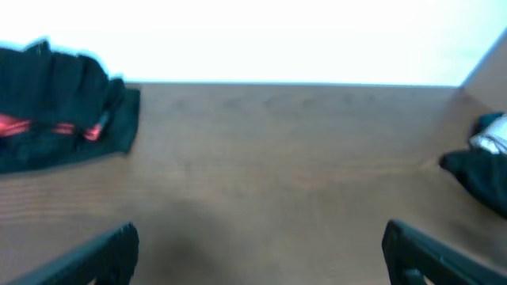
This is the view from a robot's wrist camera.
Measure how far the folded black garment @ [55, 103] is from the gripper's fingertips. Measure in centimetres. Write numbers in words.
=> thirty-nine centimetres
